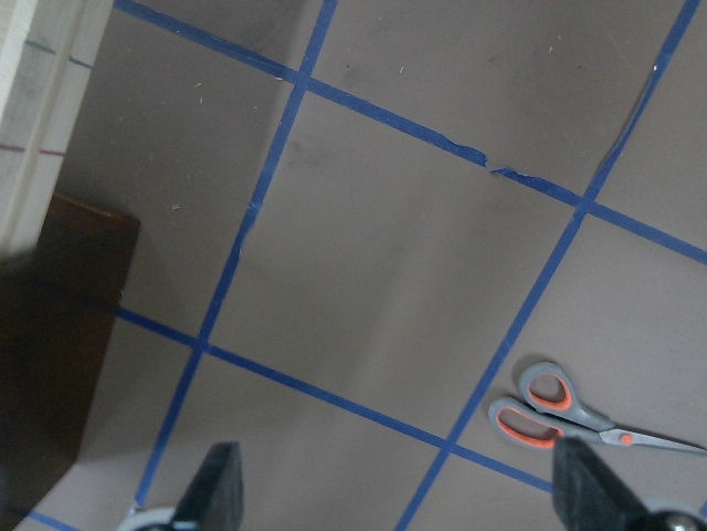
Work out how far the spot at pixel column 188, row 188 is from the camera's viewpoint. No need to be exact.
42 cm.
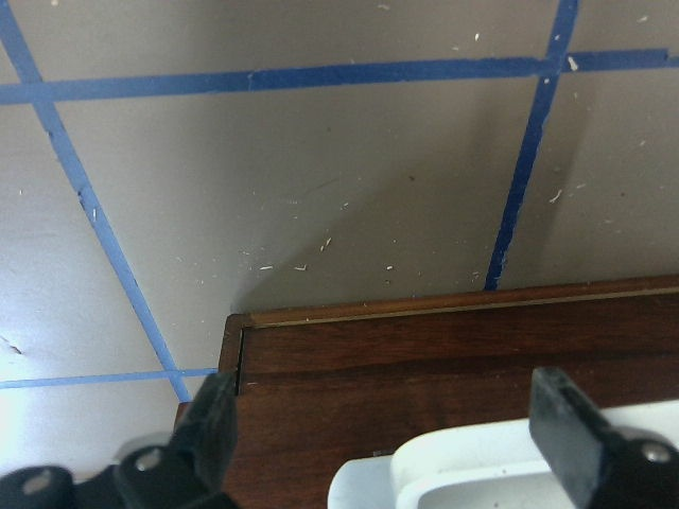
Work out how far the spot at pixel column 649, row 98 is from the camera's viewpoint. No need to be exact.
25 cm.
